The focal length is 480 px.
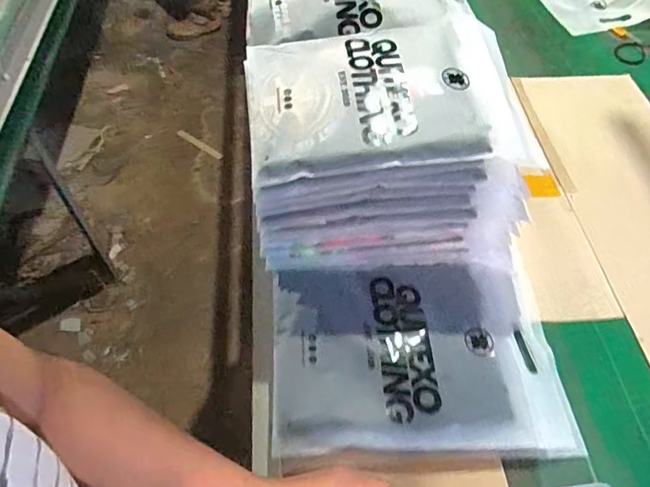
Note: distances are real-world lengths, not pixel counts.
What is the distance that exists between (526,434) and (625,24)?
107.7 cm

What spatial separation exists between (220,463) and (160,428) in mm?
63

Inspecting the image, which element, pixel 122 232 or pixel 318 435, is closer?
pixel 318 435

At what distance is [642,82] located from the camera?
1.040 meters

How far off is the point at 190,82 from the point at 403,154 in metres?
2.106

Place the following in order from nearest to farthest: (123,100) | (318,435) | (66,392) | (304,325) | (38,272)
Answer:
(66,392)
(318,435)
(304,325)
(38,272)
(123,100)

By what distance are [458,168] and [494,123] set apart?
70mm

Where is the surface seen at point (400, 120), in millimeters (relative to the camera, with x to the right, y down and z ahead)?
(91, -150, 588)

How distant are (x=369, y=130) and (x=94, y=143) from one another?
71.45 inches

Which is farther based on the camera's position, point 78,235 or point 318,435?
point 78,235

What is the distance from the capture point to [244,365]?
152.0 centimetres

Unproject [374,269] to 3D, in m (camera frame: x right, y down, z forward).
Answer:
(0.070, 0.037, 0.693)

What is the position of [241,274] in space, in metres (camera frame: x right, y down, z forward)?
(-0.302, 0.111, 1.724)

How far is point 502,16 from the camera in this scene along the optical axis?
1.158 m

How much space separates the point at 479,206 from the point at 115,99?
2077 mm

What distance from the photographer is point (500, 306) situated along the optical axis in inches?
26.95

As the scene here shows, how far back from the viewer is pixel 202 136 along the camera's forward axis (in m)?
2.097

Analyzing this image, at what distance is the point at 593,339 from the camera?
67.8cm

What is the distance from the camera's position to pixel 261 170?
22.52 inches

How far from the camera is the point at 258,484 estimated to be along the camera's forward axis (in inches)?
17.01

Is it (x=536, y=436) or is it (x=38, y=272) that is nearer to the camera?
(x=536, y=436)

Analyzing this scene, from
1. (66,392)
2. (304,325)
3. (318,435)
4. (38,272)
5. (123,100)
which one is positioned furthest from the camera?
(123,100)

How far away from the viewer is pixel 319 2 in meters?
0.744
